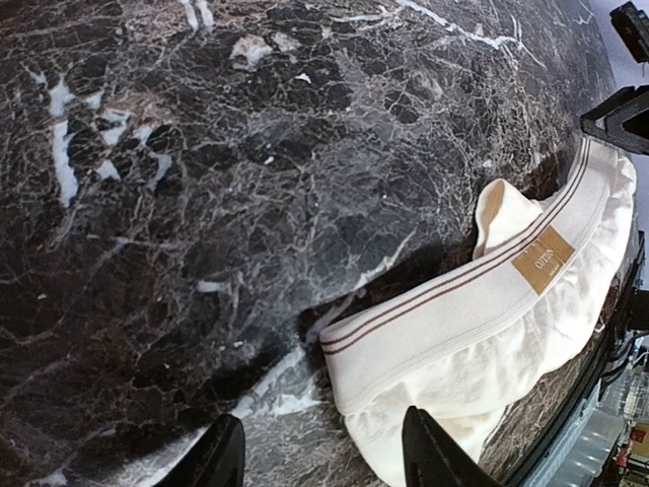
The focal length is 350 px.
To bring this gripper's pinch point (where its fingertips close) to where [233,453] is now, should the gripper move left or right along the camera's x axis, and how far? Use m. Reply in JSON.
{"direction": "left", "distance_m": 0.026}

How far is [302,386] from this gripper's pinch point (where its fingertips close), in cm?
3.3

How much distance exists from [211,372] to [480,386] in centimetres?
11.6

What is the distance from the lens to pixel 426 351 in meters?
0.132

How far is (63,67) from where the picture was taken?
0.079 meters

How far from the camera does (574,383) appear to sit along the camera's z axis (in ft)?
0.919

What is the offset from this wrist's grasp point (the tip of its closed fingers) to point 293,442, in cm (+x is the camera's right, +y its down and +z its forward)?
(-1.1, 2.5, 3.1)

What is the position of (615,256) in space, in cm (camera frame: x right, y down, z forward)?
(20.0, 0.7, 17.3)

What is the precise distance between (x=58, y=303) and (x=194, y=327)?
0.045m

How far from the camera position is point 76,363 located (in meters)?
0.086

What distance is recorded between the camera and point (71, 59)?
80 mm

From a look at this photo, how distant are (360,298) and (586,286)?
0.146 meters

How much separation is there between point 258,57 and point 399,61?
68mm

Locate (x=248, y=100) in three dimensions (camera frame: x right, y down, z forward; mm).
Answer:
(-23, -49, 110)

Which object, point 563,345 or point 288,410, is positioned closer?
point 288,410

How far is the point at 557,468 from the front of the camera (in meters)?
0.291

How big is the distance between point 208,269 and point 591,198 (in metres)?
0.251

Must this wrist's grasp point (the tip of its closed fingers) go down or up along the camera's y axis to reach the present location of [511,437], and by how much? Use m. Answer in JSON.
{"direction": "down", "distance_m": 0.097}

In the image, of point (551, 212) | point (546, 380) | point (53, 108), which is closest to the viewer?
point (53, 108)

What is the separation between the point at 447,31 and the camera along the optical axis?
0.159 metres

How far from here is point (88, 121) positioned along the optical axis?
0.281 feet

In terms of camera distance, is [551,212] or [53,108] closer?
[53,108]

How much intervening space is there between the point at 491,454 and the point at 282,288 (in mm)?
214

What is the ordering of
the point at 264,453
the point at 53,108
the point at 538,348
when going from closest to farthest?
the point at 53,108 → the point at 264,453 → the point at 538,348

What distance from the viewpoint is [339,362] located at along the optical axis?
117 mm

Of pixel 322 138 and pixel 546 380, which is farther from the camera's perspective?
pixel 546 380

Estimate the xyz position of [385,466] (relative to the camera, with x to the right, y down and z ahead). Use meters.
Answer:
(0.030, 0.094, 0.125)
